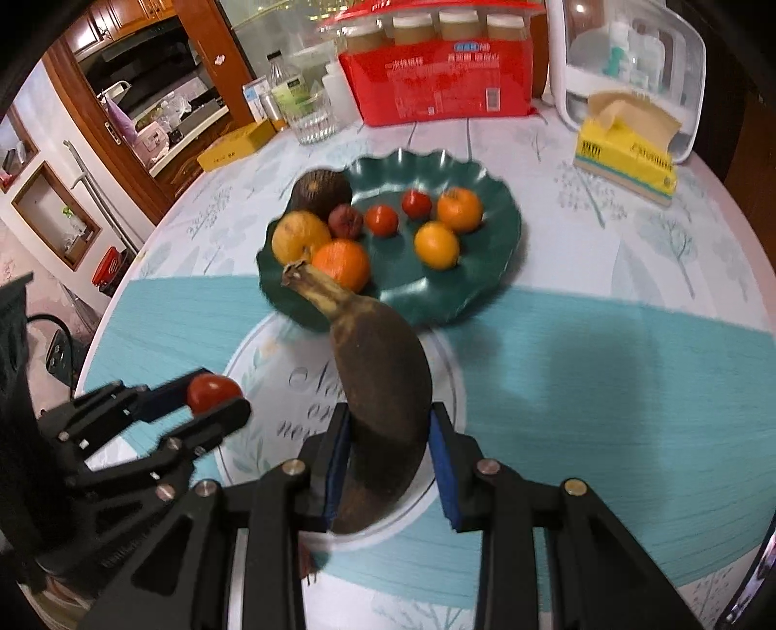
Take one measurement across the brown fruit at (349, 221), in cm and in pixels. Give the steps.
True size ≈ 3.1 cm
Edge pixels: (327, 219), (363, 223)
Apparent size = √((363 − 327)² + (223 − 219)²) = 36 px
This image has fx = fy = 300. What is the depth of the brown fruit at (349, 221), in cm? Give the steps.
Depth = focal length × true size / apparent size = 300 × 3.1 / 36 = 25.8 cm
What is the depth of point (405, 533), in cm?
15.0
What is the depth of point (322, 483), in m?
0.072
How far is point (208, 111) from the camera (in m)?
1.111
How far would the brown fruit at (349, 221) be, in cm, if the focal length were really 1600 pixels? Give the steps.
Depth = focal length × true size / apparent size = 1600 × 3.1 / 36 = 137.8 cm
